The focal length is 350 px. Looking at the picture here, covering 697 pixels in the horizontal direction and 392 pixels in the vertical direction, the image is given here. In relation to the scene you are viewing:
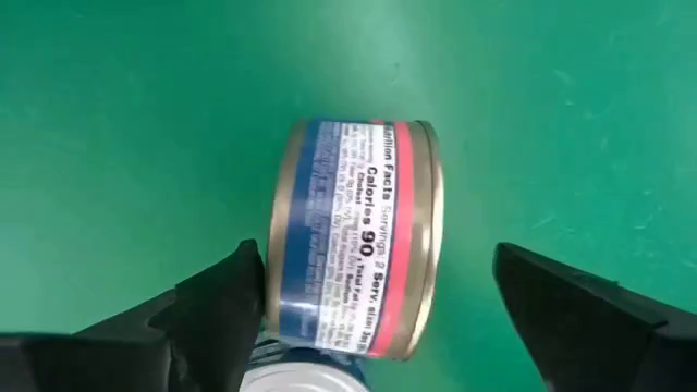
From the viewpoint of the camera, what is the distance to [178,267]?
0.561 ft

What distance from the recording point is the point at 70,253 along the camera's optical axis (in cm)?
16.3

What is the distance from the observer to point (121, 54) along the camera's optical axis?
0.149 m

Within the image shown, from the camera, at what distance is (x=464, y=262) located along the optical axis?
7.37 inches

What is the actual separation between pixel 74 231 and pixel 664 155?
0.299 meters

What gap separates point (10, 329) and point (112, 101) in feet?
0.399

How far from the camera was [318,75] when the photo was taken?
0.160 m

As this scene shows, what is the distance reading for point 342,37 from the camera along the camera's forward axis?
0.158m

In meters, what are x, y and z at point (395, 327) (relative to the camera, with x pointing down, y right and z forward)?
(0.035, 0.011, 0.096)

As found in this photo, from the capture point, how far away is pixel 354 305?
93 mm

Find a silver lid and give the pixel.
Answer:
(305,382)

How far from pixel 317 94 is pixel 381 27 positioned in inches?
1.63

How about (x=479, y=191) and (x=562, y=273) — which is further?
(x=479, y=191)

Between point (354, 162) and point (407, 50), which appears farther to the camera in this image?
point (407, 50)

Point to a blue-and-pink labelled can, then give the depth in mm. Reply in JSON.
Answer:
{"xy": [354, 240], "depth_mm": 91}

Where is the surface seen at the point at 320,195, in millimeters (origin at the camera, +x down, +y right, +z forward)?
(-1, -9, 92)

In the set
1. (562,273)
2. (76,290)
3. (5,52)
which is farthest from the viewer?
(76,290)

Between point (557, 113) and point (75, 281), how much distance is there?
24.9 cm

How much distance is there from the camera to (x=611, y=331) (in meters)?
0.065
